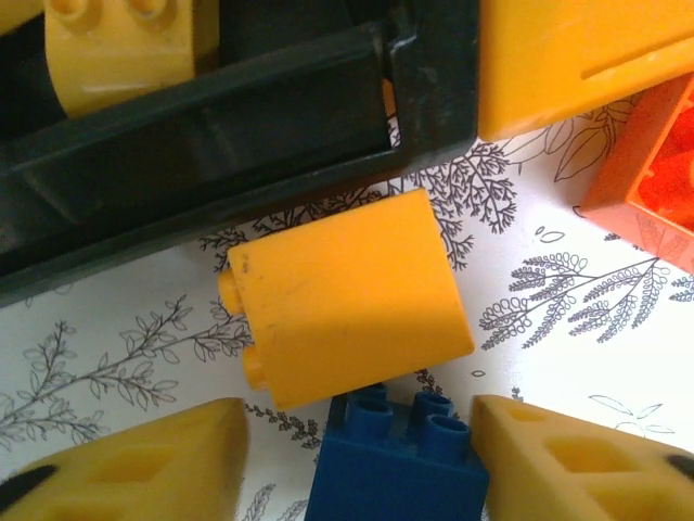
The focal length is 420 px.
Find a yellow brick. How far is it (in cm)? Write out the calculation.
Pixel: (347, 309)
Edges: (251, 331), (451, 269)
Span in pixels = √((451 - 251)² + (331 - 269)²) = 209 px
Actual span ≈ 3.8 cm
Depth = focal length · actual span / span in pixels = 420 · 3.8 / 209 = 7.6 cm
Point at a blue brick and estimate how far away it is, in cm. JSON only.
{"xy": [395, 477], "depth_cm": 7.7}
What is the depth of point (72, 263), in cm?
7.6
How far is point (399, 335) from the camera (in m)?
0.08
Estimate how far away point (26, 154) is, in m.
0.06
